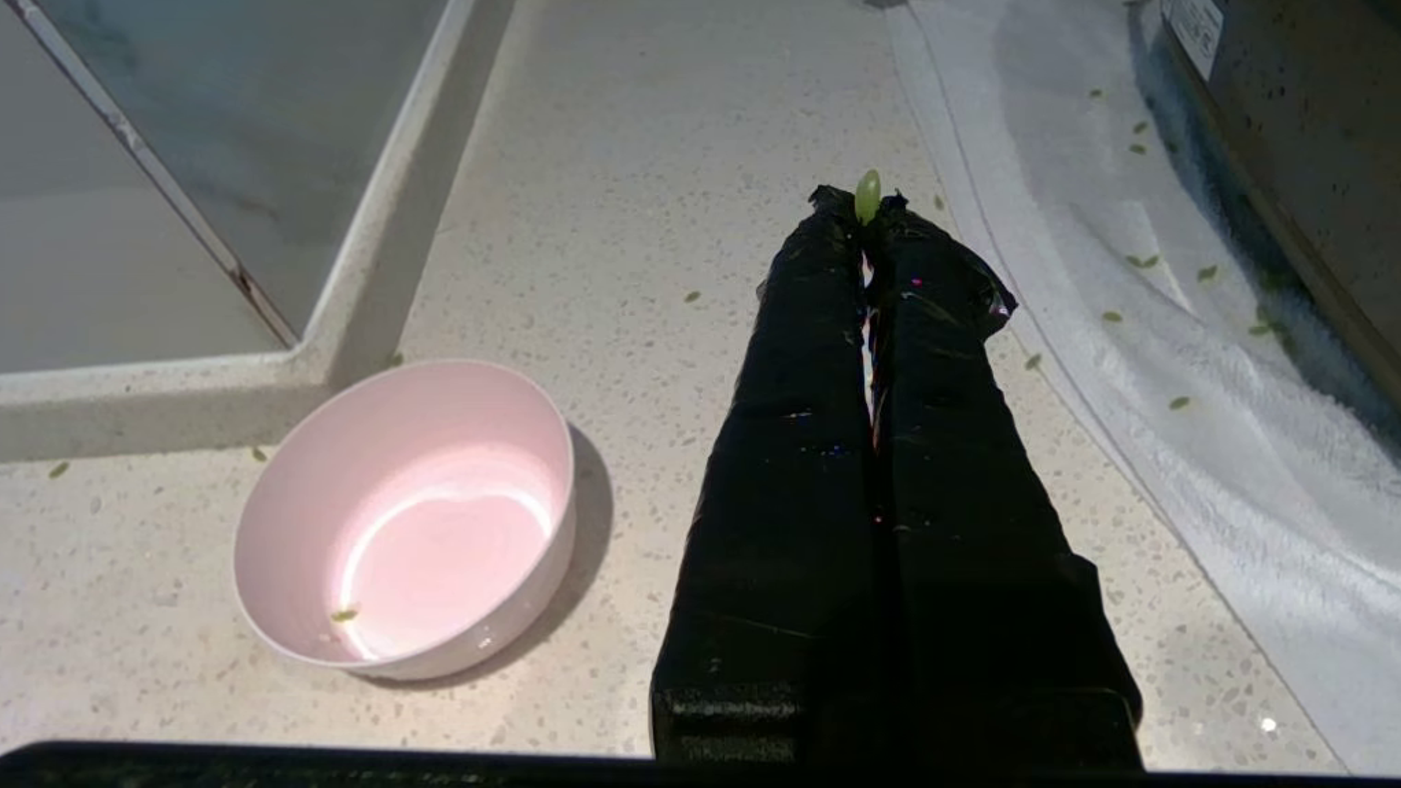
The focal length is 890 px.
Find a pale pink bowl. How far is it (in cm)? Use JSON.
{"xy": [405, 529], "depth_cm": 34.6}
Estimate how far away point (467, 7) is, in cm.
52.9
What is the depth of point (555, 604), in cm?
32.4
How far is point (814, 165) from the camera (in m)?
0.463
